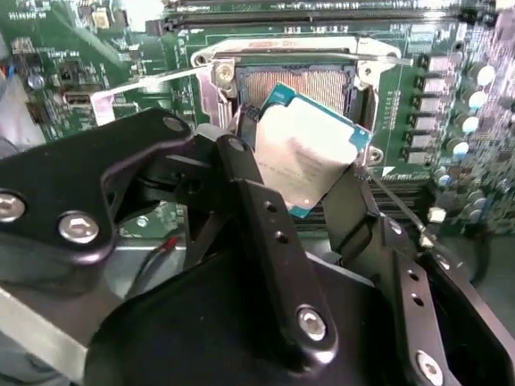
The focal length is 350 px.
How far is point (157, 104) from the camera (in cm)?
19.0
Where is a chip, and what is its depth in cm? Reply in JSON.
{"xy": [311, 143], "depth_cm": 14.8}
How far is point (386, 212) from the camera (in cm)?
22.3
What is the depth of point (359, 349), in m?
0.074
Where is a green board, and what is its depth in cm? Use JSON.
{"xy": [66, 37], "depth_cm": 17.1}
